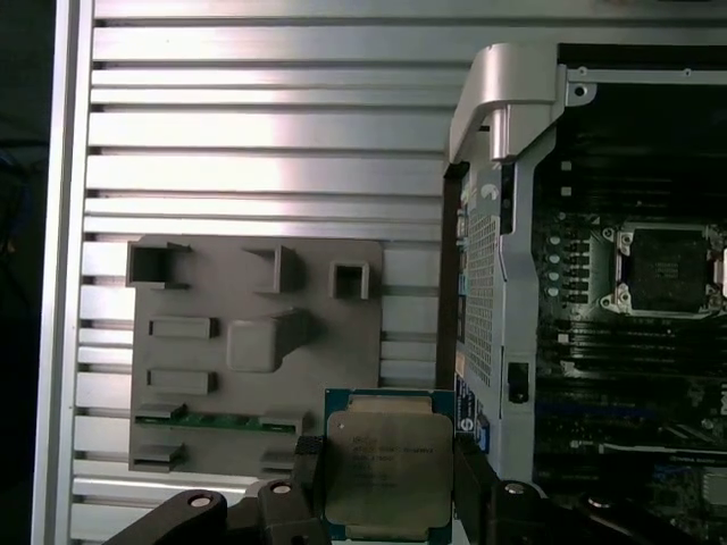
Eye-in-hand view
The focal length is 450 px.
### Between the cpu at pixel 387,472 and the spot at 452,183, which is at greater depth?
spot at 452,183

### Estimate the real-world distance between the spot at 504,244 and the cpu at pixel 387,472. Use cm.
13.5

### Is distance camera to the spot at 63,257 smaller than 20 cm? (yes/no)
No

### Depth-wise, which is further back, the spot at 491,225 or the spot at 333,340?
spot at 333,340

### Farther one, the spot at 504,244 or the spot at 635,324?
spot at 635,324

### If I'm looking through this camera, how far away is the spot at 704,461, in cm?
28.8

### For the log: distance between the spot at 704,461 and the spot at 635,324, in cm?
10.9

